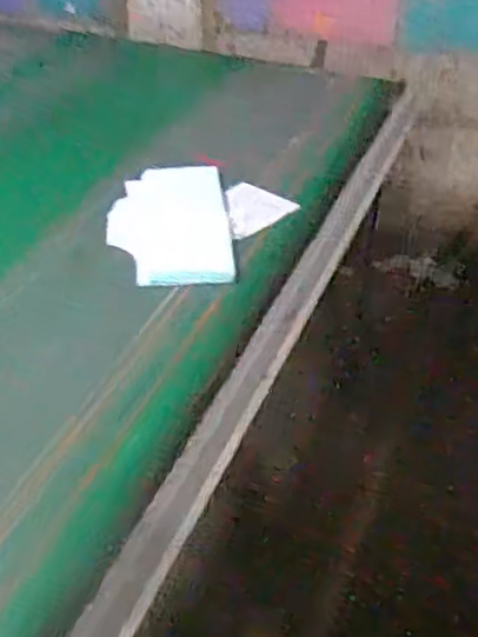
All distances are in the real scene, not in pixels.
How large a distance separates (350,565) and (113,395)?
1.071ft

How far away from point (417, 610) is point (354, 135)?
3.330ft

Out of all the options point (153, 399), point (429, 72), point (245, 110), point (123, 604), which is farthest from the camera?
point (429, 72)

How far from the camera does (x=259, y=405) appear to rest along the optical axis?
917 mm

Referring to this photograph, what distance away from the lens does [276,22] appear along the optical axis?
2.676 m

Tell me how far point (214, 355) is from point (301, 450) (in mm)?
181

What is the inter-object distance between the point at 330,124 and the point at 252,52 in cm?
136.7

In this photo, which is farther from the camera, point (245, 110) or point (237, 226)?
point (245, 110)

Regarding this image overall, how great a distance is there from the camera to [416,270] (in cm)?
269.9

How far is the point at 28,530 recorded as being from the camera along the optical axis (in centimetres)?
77.7

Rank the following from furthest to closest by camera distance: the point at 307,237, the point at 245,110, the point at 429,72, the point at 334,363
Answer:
1. the point at 429,72
2. the point at 245,110
3. the point at 307,237
4. the point at 334,363

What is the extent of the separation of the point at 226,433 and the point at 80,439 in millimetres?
166

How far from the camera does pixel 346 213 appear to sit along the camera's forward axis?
1.257 metres

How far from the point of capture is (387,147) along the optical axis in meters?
1.436

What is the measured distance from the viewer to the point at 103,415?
2.865ft

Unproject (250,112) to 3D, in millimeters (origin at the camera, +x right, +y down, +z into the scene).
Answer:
(19, -374, 1387)

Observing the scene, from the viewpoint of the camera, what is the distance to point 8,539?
2.488 ft

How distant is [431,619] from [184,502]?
27.0 cm

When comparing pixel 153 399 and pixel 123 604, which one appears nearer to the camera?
pixel 123 604

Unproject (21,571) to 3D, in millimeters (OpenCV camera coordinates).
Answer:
(-218, 254, 748)

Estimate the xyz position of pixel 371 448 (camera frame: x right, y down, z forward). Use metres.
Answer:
(0.155, 0.153, 0.914)

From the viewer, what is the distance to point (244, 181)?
134.4cm

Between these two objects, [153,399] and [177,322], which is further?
[177,322]
